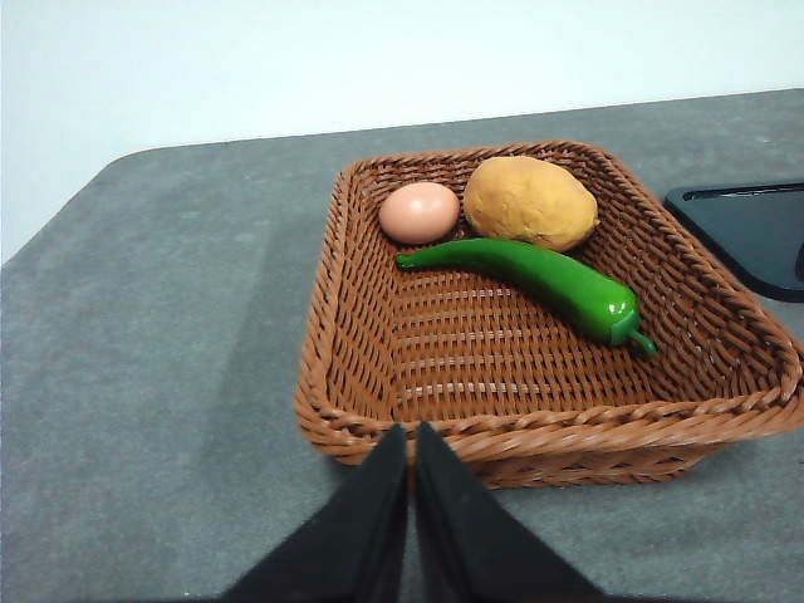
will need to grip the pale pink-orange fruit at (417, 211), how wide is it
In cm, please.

~5.7 centimeters

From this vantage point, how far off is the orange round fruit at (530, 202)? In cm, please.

~36.0 centimeters

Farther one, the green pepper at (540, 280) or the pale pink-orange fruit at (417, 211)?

the pale pink-orange fruit

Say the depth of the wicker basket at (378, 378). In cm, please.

~28.6 centimeters

